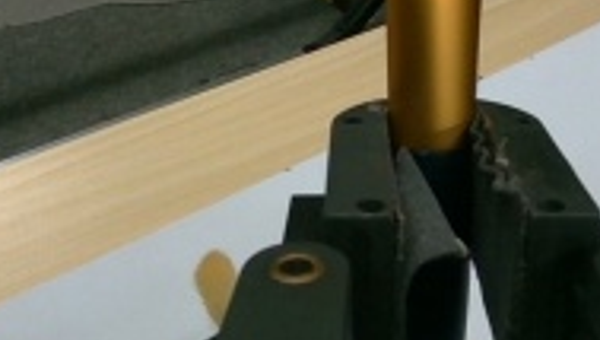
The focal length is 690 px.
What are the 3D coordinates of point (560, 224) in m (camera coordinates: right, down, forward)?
(0.028, 0.006, 0.072)

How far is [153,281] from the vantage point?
1.059 ft

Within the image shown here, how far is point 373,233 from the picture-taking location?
7.3 centimetres

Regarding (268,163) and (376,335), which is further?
(268,163)

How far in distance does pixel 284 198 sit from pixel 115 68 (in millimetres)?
1086

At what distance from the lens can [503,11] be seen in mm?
520

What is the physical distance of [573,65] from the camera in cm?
44.8

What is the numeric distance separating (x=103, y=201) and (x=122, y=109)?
0.950 meters

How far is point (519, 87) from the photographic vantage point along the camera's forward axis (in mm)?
430

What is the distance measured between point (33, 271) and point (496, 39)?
0.341 m

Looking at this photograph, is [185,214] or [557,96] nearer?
[185,214]

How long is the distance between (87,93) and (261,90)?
0.943 m

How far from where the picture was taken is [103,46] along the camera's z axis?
55.42 inches

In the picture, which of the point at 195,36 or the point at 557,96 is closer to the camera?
the point at 557,96

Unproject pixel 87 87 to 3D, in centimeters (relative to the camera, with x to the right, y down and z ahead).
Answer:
(-39.3, -15.7, 132.5)

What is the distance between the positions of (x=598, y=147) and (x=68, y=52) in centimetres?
119.3

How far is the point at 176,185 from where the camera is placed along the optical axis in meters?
0.388

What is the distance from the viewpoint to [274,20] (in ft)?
4.938

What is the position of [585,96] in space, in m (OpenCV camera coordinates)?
(0.186, -0.047, 0.427)

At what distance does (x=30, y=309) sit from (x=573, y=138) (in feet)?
0.994

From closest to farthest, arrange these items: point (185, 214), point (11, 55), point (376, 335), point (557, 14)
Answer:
point (376, 335), point (185, 214), point (557, 14), point (11, 55)

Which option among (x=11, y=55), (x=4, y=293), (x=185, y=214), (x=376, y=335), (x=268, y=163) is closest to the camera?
(x=376, y=335)

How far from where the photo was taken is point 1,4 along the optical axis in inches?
58.05
